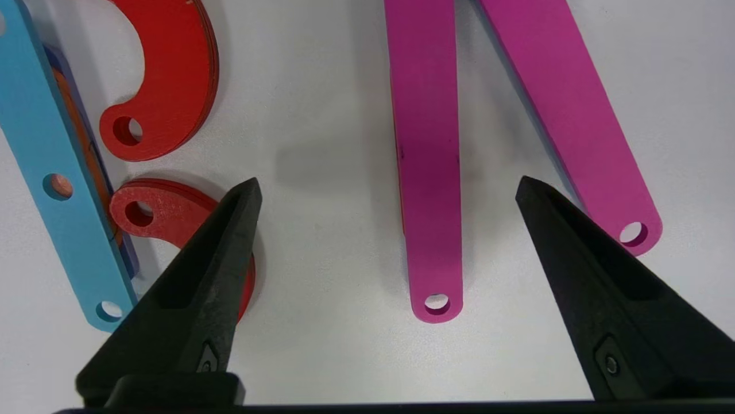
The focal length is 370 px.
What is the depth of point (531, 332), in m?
0.158
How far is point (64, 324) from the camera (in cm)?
15.7
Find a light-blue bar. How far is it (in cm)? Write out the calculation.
Position in the image: (51, 172)
Edge pixels: (24, 178), (83, 155)
Size in the image = √((83 - 24)² + (178 - 155)²) = 63 px
Real size ≈ 2.1 cm
Distance from the camera = focal length · real size / size in the image = 370 · 2.1 / 63 = 12.3 cm
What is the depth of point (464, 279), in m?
0.149
